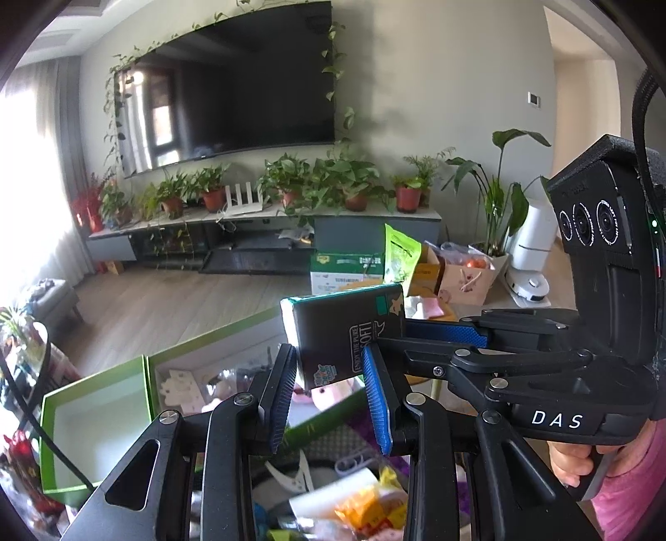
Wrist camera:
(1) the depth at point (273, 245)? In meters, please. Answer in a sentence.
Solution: Relative to the camera, point (273, 245) sits at a depth of 1.500 meters.
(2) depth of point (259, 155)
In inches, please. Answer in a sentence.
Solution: Point (259, 155) has a depth from the camera of 53.6 inches.
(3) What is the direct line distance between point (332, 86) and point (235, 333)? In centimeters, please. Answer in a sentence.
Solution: In the real scene, point (332, 86) and point (235, 333) are separated by 131.8 centimeters, point to point.
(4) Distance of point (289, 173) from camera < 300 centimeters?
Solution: yes
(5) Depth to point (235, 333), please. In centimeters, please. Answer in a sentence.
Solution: In this image, the depth of point (235, 333) is roughly 39.6 centimeters.
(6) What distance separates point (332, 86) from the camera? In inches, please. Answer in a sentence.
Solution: In this image, the depth of point (332, 86) is roughly 41.9 inches.
